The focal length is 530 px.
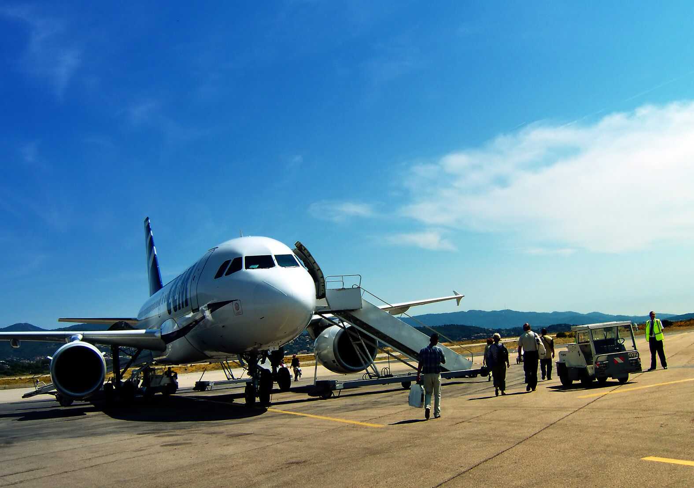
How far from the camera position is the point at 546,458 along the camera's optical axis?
232 inches

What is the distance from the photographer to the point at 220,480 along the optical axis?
607 cm

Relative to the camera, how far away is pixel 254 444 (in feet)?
27.8

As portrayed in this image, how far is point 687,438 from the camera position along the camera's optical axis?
20.6 feet

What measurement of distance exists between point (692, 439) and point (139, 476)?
6.68 meters

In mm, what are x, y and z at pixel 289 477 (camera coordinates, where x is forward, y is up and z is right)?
(5980, -2636, -649)

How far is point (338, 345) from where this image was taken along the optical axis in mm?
19828

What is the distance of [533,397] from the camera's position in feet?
40.7

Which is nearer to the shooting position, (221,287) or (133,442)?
(133,442)

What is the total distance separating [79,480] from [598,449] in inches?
249

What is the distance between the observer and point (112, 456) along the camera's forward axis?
8297mm

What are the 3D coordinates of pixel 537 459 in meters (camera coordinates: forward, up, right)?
(5.89, -2.40, 2.12)

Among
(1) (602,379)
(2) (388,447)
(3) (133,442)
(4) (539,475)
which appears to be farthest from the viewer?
(1) (602,379)

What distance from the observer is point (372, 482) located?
5441 mm

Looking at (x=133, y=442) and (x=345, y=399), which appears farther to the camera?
(x=345, y=399)

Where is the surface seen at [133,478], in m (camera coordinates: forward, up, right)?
(6.51, -2.89, -2.62)

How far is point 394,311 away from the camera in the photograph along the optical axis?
74.7 feet

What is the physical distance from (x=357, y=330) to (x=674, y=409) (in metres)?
12.2

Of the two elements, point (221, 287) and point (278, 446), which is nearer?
point (278, 446)

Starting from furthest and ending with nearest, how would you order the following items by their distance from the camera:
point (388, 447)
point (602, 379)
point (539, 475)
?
point (602, 379) > point (388, 447) > point (539, 475)

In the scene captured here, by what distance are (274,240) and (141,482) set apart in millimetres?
9167

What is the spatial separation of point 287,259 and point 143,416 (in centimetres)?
603

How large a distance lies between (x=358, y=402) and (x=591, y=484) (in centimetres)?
991
